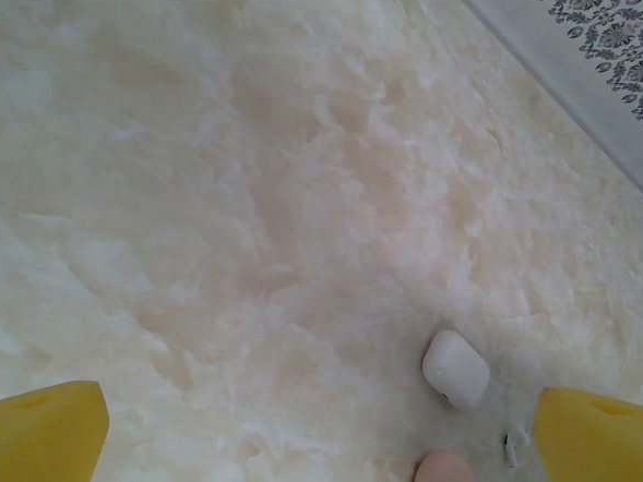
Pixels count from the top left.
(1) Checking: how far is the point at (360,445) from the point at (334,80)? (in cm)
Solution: roughly 26.1 centimetres
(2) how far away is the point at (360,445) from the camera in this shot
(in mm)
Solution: I'd say 283 millimetres.
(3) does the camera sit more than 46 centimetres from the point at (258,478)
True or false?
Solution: false
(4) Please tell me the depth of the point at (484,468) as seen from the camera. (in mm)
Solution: 340 millimetres from the camera.
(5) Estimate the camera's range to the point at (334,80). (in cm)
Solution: That's 32.5 centimetres.
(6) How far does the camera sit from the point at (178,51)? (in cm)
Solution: I'd estimate 26.2 centimetres.
